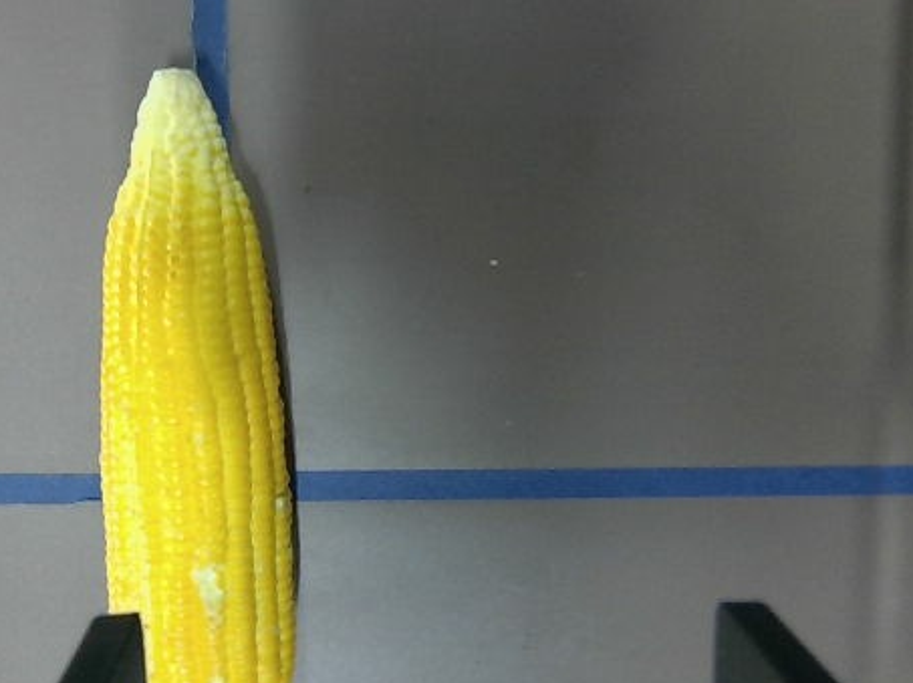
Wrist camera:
From the wrist camera view, how far is the corn from the fingertips in cm?
9.5
